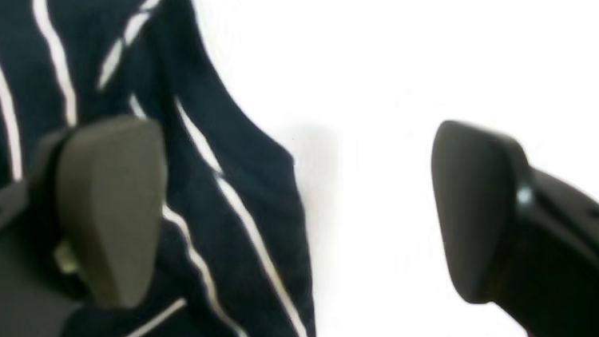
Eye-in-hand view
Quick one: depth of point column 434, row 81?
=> About 18.1 cm.
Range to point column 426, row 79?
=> About 18.1 cm.
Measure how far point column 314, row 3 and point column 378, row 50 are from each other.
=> About 3.2 cm.
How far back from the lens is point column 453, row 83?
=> About 18.2 cm.
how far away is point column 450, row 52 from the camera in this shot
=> About 18.0 cm.
